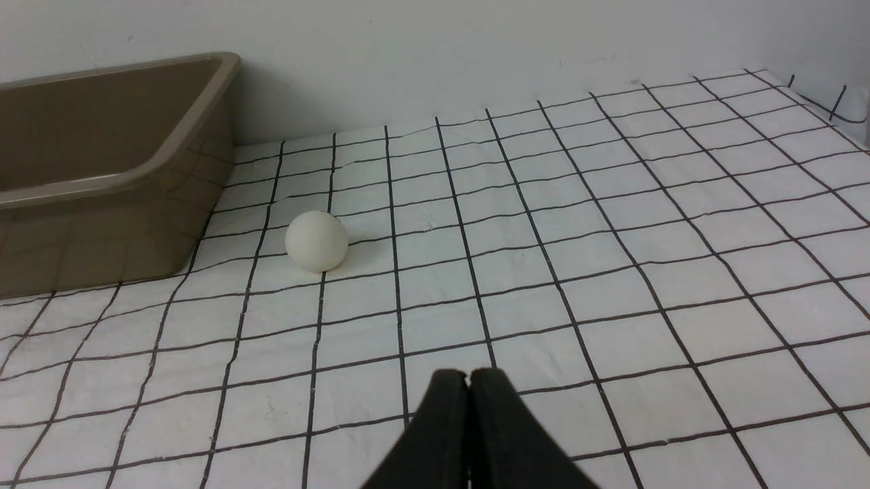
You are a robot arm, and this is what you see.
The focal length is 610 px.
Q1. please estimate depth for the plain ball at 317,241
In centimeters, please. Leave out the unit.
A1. 39.6

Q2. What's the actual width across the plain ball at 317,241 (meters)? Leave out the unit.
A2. 0.042

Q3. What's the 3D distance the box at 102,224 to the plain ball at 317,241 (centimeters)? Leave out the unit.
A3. 13.3

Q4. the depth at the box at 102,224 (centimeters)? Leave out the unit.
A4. 38.9

